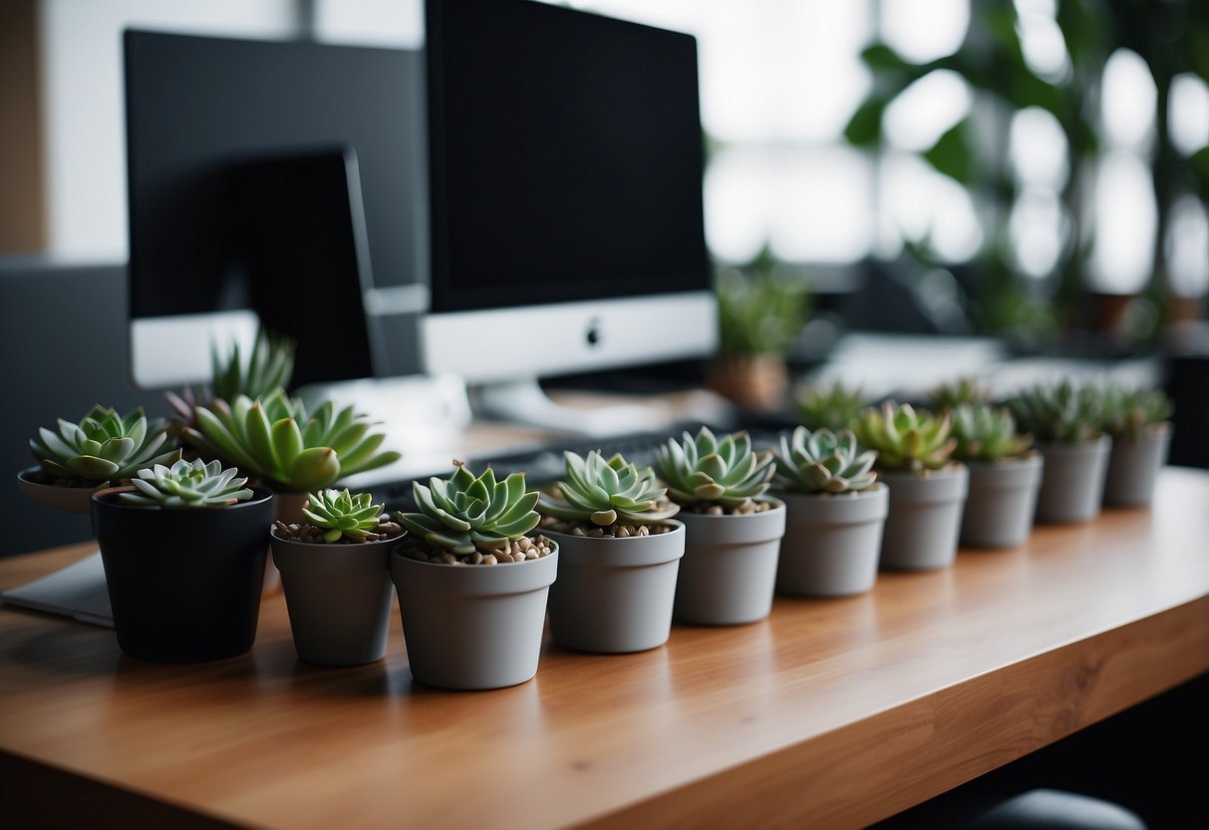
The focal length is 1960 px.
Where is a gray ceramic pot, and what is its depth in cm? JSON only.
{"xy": [472, 620], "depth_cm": 110.5}
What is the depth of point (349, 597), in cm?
114.0
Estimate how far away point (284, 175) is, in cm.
164.0
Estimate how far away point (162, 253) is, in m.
1.591
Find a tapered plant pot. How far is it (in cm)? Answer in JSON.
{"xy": [183, 575], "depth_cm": 113.6}
